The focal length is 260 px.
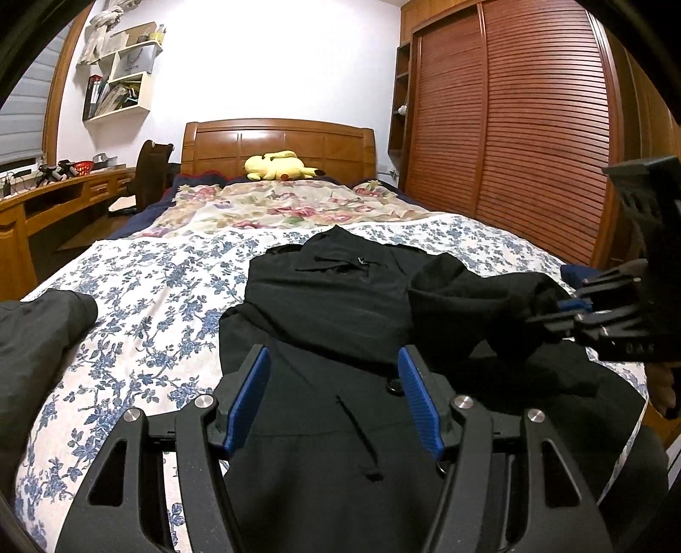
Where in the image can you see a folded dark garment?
[33, 336]

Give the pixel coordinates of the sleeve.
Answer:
(459,298)

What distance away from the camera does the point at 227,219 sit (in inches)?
33.46

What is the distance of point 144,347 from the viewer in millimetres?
259

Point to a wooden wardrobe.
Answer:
(532, 127)

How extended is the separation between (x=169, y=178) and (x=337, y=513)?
6.003 feet

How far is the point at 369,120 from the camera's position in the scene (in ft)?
6.00

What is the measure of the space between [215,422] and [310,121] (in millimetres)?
2073

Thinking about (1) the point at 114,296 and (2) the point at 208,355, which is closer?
(2) the point at 208,355

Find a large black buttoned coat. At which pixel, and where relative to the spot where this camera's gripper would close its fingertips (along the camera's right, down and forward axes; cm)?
(323, 306), offset (-1.4, -0.7, 21.9)

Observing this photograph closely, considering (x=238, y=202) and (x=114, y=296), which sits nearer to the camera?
(x=114, y=296)

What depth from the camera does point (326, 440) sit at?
0.569ft

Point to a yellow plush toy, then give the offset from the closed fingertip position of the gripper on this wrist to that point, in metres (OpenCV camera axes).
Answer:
(277, 166), offset (-0.370, -0.813, 1.444)

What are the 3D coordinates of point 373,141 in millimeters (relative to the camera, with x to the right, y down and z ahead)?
(320, -1157, 1877)

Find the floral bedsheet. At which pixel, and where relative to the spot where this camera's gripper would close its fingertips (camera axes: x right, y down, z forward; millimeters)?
(140, 298), offset (-319, -15, 220)

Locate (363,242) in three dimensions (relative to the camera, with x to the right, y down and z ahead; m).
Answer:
(0.067, -0.100, 0.598)

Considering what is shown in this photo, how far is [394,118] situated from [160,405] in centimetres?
227.9

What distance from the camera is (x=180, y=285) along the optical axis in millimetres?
398

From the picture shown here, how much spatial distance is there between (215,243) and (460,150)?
1.29 meters

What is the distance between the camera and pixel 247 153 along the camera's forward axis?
1.63 metres

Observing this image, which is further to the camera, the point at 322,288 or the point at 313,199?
the point at 313,199

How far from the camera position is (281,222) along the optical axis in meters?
0.85

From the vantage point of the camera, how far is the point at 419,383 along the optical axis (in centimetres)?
8.8
